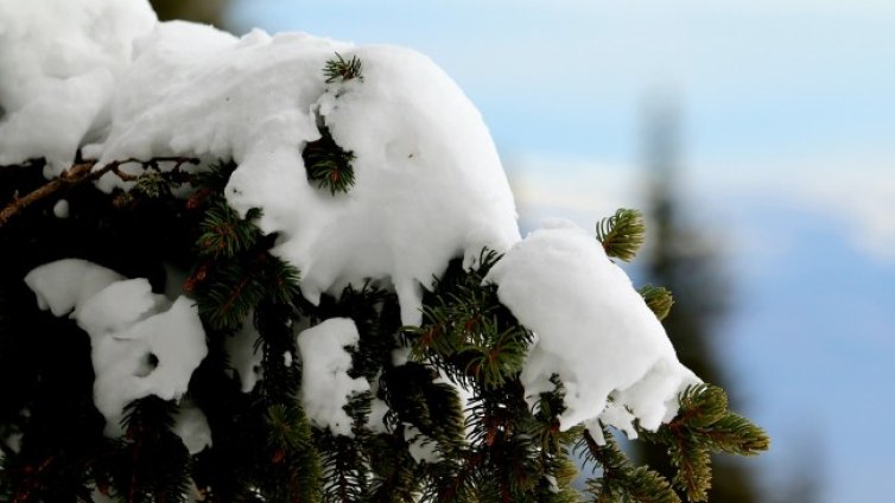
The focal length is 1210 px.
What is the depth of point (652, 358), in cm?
85.2
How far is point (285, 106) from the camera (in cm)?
96.5
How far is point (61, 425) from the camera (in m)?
0.948
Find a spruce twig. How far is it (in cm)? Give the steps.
Position in the image: (622, 234)
Edges: (610, 255), (634, 210)
Span in the image = √((634 - 610)² + (255 - 210)²) = 51 px
Actual span ≈ 4.2 cm
Depth = focal length · actual span / span in the image = 1210 · 4.2 / 51 = 99.6 cm
